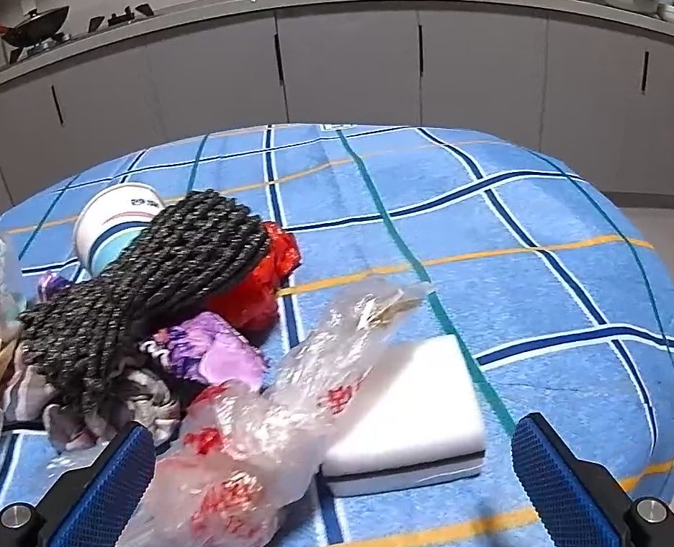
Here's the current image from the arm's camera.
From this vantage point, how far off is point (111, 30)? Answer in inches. 45.2 inches.
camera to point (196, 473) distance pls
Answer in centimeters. 11.8 centimeters.
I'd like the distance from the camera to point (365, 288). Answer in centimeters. 15.5 centimeters.
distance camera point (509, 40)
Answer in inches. 46.4 inches.
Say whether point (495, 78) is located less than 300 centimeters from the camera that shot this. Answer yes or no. Yes.
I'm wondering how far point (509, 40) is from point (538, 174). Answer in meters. 1.141 meters.
